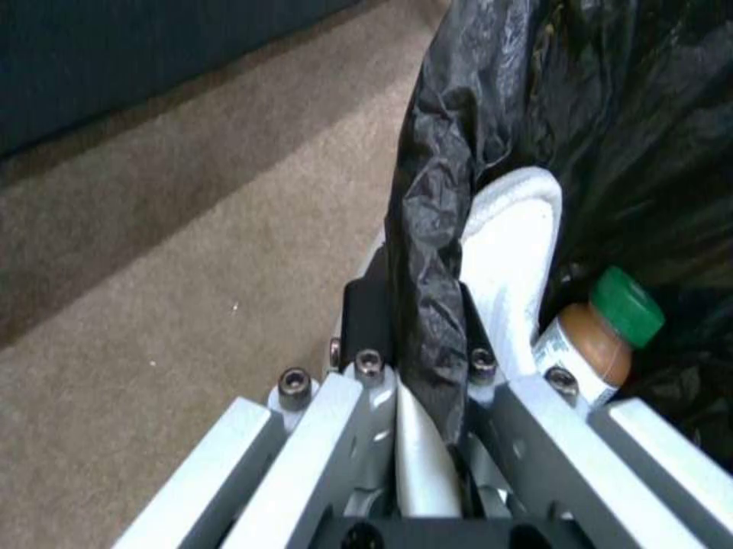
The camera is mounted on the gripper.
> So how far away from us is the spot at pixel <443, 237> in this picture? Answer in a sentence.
Looking through the camera, the spot at pixel <443, 237> is about 10 centimeters away.
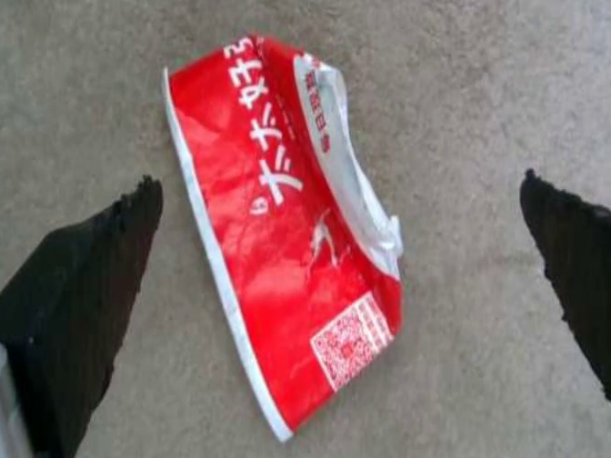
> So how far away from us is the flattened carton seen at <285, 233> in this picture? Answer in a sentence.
Looking through the camera, the flattened carton seen at <285, 233> is about 23 centimeters away.
